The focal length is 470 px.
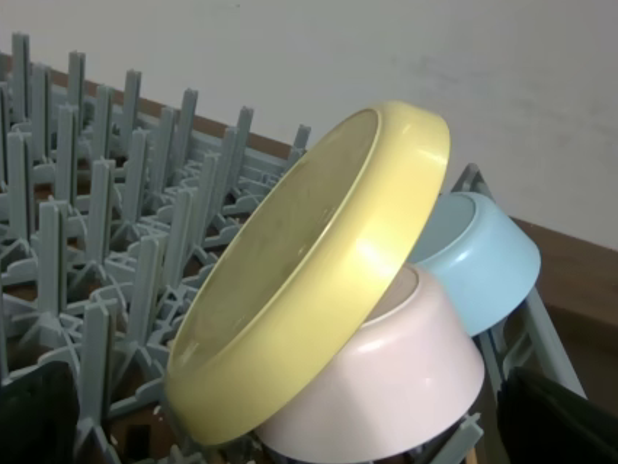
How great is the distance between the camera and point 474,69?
21.51 inches

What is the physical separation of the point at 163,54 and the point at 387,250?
524mm

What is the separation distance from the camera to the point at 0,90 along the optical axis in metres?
0.318

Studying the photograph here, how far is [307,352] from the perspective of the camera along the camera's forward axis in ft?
0.480

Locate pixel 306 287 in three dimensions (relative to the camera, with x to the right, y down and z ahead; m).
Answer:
(-0.001, 0.017, 0.146)

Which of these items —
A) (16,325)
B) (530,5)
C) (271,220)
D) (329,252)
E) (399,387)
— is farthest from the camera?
(530,5)

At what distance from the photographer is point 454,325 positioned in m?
0.217

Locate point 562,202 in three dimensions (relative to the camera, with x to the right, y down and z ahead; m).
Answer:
(0.325, -0.038, 0.620)

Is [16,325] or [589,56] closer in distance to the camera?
[16,325]

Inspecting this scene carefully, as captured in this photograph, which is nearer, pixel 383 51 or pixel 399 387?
pixel 399 387

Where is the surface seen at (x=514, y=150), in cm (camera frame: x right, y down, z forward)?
(25.2, -10.1, 59.0)

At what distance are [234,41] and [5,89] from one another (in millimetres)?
295

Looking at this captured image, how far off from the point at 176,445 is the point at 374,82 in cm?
45.8

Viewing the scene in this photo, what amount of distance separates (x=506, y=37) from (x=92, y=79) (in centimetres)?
50.6

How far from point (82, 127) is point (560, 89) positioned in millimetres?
522

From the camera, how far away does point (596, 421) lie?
7.2cm

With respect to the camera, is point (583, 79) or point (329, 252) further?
point (583, 79)

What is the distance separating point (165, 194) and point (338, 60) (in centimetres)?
27.7

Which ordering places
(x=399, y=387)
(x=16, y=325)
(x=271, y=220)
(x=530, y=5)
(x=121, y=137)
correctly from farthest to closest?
1. (x=530, y=5)
2. (x=121, y=137)
3. (x=16, y=325)
4. (x=271, y=220)
5. (x=399, y=387)

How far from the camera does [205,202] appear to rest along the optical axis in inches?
13.55

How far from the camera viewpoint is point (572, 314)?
0.469 m

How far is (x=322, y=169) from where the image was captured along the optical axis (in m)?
0.219

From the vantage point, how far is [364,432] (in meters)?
0.188
